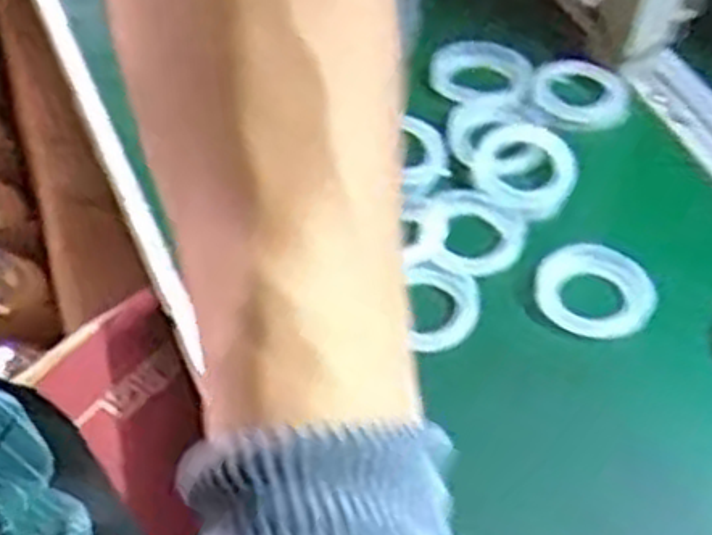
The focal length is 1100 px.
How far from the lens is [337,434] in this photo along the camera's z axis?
0.21m

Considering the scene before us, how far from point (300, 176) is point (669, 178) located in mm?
486

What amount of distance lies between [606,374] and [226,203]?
0.39m

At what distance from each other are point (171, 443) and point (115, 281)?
33.3 cm

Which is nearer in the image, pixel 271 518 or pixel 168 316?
pixel 271 518

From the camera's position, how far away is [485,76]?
2.367 ft

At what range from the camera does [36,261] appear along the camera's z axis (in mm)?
932

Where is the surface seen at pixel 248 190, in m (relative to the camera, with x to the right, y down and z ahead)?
(-0.022, -0.015, 0.222)

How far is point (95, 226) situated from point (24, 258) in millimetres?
67

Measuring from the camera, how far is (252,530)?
19.7cm

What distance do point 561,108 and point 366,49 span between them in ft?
1.60

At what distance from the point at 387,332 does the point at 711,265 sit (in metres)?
0.43

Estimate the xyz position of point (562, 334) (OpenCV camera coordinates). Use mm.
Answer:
(109, 36, 590)

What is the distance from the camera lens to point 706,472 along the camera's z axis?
0.53m

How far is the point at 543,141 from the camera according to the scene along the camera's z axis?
0.66m

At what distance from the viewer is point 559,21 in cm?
82.6

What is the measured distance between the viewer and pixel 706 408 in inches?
22.20

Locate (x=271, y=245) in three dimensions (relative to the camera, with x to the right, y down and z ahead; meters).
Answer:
(-0.017, -0.004, 0.219)

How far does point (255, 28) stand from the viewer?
23.4cm

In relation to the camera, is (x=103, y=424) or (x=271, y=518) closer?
(x=271, y=518)
